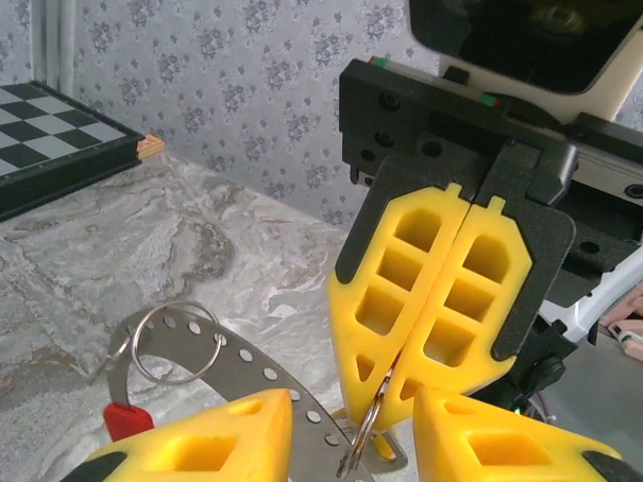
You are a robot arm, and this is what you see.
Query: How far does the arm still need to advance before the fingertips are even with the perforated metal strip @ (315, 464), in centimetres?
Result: 1.2 cm
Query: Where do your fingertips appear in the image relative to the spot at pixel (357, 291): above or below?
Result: below
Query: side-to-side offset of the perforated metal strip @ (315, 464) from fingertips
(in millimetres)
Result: left by 10 mm
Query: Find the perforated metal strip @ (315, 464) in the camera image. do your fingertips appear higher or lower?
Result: higher
